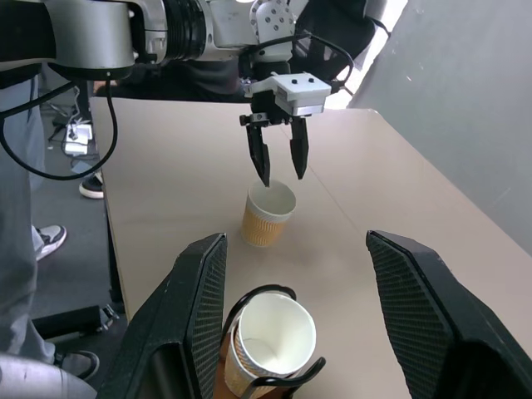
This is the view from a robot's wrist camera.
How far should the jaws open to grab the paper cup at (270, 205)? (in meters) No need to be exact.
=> It measures about 0.06 m.
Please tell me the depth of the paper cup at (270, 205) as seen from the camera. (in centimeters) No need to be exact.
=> It's about 47 cm away.
